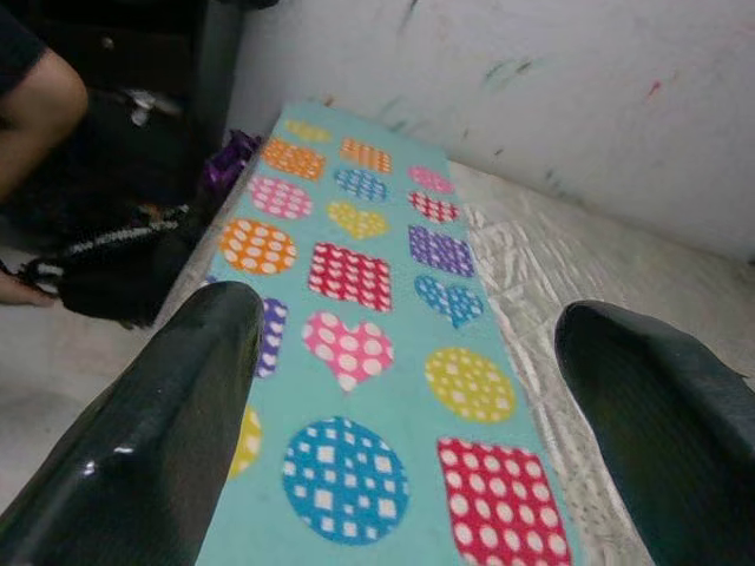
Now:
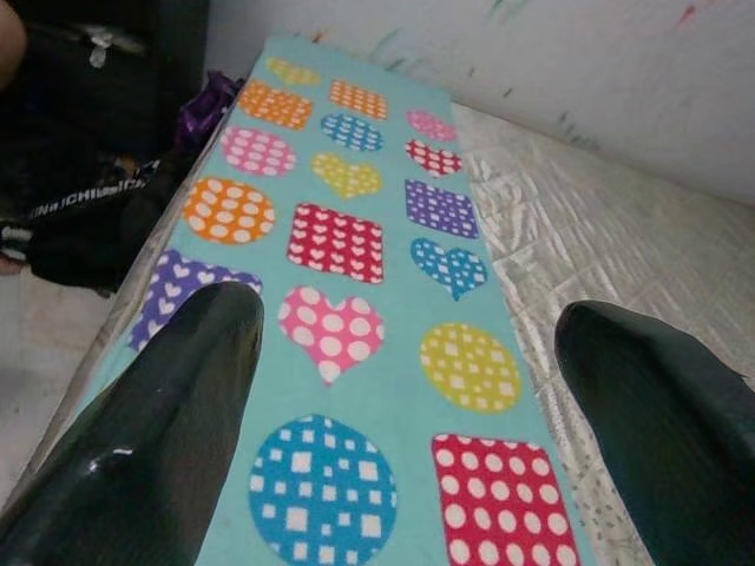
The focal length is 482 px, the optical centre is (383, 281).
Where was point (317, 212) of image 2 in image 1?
[333, 250]
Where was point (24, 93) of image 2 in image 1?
[72, 146]
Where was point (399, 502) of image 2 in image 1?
[410, 491]
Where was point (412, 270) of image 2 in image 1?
[416, 302]
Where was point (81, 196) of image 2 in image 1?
[115, 236]
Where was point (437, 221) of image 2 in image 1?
[437, 261]
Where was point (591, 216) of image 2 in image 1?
[576, 261]
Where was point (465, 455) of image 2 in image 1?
[466, 456]
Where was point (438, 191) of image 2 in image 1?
[437, 236]
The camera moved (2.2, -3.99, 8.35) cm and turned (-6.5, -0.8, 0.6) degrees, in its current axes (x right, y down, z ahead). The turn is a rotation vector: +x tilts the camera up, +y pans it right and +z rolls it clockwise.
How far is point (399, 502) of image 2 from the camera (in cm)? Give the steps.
Match in image 1: (410, 491)
Lens distortion: small
Corrected for the turn = (410, 491) rotated by (6.5, 0.8, -0.6) degrees = (417, 429)
Disparity in y = 429 - 502 = -73 px
Pixels from centre = 429 - 281 = 148 px
Depth = (focal length * move down - pixels from centre * move ahead) / disparity = (482 * (-3.99) - 148 * 8.35) / (-73) = (-1923.18 - 1235.8) / (-73) = -3158.98 / (-73) = 43.3 cm
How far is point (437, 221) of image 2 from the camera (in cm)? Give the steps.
Match in image 1: (437, 261)
Lens distortion: small
Corrected for the turn = (437, 261) rotated by (6.5, 0.8, -0.6) degrees = (444, 205)
Disparity in y = 205 - 221 = -16 px
Pixels from centre = 205 - 281 = -76 px
Depth = (focal length * move down - pixels from centre * move ahead) / disparity = (482 * (-3.99) - (-76) * 8.35) / (-16) = (-1923.18 - (-634.6)) / (-16) = -1288.58 / (-16) = 80.5 cm
